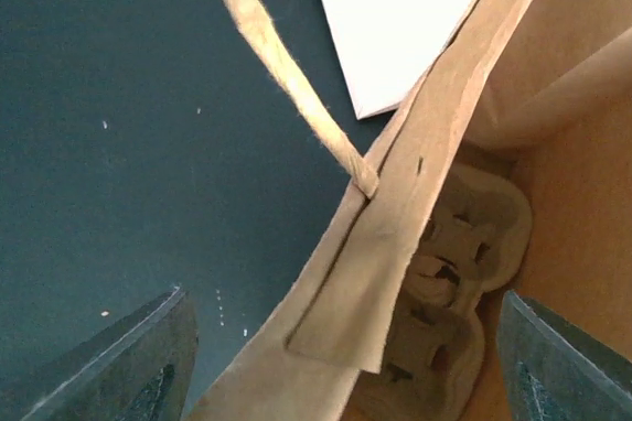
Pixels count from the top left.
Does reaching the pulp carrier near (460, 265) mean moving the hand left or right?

right

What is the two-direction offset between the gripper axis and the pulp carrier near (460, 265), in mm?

right: 87 / down: 145

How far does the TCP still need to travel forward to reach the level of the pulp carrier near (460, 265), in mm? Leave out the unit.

204

